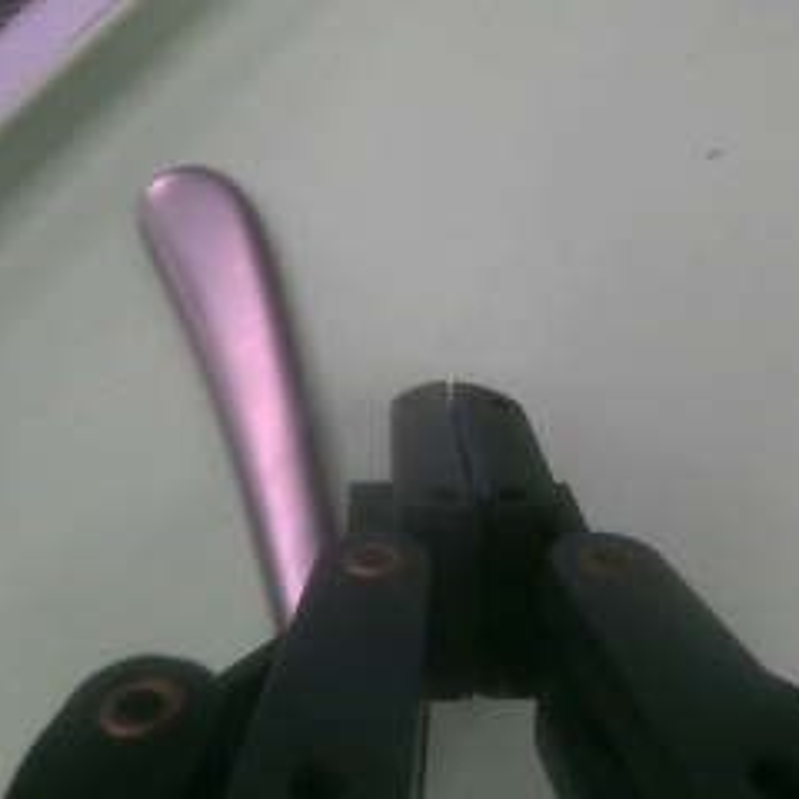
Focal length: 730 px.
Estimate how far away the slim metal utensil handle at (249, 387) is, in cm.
11.9
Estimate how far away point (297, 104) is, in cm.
12.7
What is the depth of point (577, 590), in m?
0.067
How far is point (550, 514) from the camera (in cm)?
7.6
